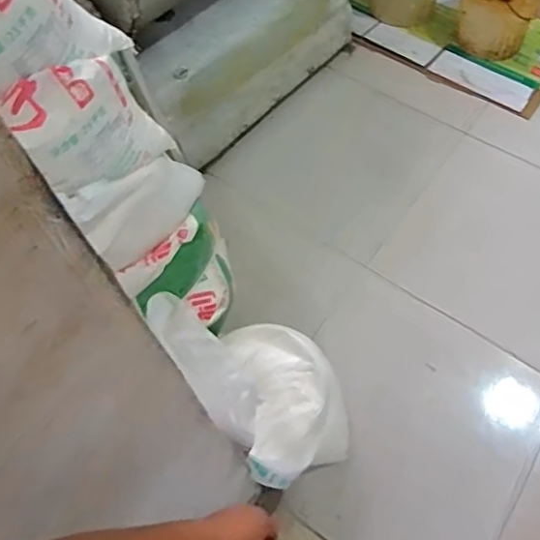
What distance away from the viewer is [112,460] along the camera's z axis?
0.67 m

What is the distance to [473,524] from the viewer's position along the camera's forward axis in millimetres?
1336

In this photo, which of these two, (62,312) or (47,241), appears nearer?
(47,241)

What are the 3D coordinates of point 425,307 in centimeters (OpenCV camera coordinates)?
(40.9, 9.3, 150.8)

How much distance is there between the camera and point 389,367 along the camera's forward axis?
4.806 feet

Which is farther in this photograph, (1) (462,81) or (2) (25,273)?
(1) (462,81)

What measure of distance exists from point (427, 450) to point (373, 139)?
92.7 cm

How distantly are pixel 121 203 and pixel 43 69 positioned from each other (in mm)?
277

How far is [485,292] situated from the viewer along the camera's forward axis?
1553 mm

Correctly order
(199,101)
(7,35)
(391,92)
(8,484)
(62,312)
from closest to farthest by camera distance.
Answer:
(62,312) → (8,484) → (7,35) → (199,101) → (391,92)

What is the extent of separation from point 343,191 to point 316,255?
222 millimetres

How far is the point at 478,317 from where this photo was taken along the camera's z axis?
1514 mm

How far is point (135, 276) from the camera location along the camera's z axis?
1.22 metres

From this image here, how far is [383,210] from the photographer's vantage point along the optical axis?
1698mm

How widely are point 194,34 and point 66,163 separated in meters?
0.87

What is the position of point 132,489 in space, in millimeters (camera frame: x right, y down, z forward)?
(-157, 252, 759)

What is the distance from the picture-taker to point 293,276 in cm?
169.6

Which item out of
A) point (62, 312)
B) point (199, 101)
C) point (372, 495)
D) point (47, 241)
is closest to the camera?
point (47, 241)

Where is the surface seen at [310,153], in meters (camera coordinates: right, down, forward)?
(0.131, -0.375, 1.822)

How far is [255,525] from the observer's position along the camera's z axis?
0.64 metres

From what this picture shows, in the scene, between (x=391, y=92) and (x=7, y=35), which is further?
(x=391, y=92)

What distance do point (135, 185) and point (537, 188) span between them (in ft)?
4.01

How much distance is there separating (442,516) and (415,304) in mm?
489
